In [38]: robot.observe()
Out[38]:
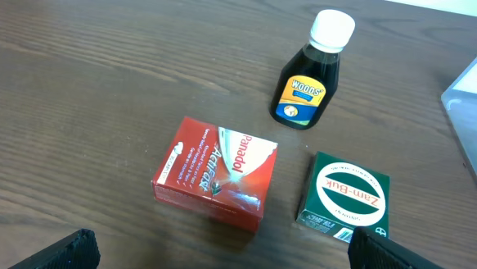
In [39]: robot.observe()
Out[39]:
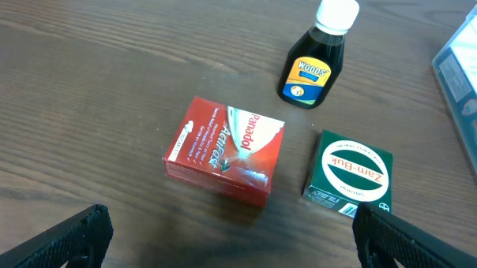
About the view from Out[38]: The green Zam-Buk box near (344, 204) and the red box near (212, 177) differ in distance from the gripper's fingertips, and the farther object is the green Zam-Buk box.
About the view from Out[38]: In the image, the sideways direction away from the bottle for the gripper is left.
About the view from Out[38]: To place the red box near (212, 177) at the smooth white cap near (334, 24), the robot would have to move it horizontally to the right in the image.
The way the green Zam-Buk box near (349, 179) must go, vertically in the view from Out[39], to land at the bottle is up.
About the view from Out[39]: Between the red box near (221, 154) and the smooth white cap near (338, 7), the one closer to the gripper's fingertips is the red box.
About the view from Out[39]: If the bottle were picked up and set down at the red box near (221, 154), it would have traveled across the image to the left.
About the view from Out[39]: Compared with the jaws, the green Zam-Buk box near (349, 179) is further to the right in the image.
